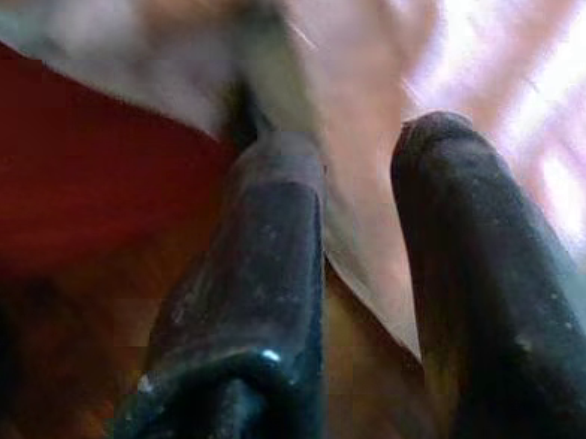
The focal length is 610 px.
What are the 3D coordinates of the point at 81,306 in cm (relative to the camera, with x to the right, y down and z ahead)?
(-28.9, 12.0, 85.6)

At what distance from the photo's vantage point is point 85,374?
843 mm

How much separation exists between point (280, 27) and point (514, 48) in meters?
0.13

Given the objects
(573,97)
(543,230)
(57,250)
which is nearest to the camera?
(543,230)

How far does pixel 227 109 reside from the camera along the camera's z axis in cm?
44.6

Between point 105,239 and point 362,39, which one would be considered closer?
point 362,39

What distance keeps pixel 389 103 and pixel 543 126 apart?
0.252 feet

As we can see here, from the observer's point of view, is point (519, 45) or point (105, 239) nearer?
point (519, 45)

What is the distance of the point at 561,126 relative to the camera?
10.72 inches

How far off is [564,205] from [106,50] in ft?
0.86

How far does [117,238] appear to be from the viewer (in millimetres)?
844

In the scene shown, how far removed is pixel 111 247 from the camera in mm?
857

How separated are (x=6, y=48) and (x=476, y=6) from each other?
0.36m

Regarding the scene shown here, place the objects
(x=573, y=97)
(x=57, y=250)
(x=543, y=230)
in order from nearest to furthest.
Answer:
(x=543, y=230) → (x=573, y=97) → (x=57, y=250)

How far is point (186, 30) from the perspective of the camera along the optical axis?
1.117 feet

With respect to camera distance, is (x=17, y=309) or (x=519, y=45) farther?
(x=17, y=309)

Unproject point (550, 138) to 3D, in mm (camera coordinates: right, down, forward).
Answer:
(123, -39, 273)

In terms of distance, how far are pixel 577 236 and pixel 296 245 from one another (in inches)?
9.84

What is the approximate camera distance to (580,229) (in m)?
0.27

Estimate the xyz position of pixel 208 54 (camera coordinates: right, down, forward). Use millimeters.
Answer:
(-51, -102, 374)

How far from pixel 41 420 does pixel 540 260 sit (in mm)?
905

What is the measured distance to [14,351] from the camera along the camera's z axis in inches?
33.62

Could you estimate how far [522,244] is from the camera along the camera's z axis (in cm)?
6.2
